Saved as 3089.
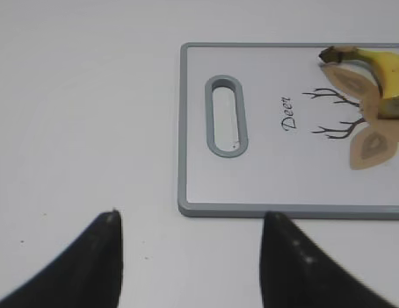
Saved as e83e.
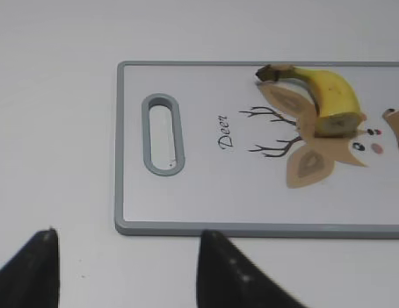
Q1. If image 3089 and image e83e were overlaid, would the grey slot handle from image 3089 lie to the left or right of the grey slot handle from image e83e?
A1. right

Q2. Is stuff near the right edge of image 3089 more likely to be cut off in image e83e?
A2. no

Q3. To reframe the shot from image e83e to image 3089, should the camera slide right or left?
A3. left

